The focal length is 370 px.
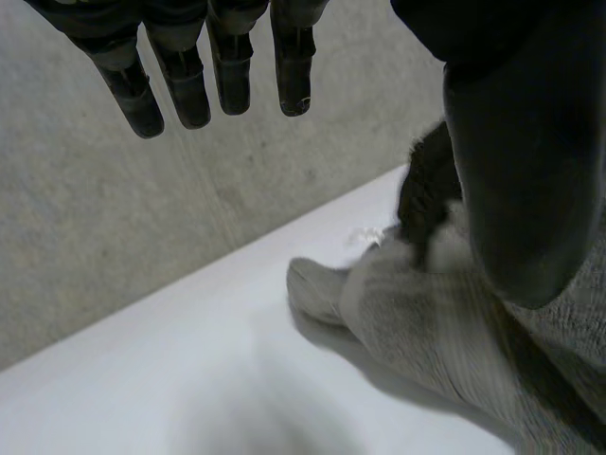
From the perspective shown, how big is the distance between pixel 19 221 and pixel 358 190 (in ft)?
2.063

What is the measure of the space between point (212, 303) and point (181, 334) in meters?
0.068

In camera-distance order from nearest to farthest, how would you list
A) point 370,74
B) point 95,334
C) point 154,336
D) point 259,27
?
point 154,336 → point 95,334 → point 259,27 → point 370,74

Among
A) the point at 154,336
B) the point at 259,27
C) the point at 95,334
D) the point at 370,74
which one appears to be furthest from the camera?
the point at 370,74

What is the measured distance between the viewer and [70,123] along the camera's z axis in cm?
58.0

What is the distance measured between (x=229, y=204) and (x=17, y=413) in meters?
0.435

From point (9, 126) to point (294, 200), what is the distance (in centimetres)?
48.9

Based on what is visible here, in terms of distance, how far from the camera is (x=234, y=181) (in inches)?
28.28

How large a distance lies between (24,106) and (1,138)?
58 millimetres

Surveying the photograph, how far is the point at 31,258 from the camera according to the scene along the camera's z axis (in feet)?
1.888

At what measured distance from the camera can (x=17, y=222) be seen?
56.2 cm

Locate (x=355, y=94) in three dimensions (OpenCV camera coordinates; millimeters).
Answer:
(115, -304, 828)

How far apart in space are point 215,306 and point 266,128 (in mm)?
378

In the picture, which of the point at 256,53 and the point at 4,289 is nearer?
the point at 4,289

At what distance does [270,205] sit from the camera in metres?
0.760

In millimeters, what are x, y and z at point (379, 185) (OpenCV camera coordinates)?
(166, -100, 819)

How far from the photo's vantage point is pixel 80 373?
1.573ft

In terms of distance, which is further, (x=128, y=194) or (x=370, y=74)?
(x=370, y=74)

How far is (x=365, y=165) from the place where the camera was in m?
0.862

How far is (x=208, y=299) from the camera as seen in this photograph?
1.838ft

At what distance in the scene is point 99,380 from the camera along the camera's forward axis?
0.447 m

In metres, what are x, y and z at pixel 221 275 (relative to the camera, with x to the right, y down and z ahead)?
(-0.141, 0.076, 0.636)
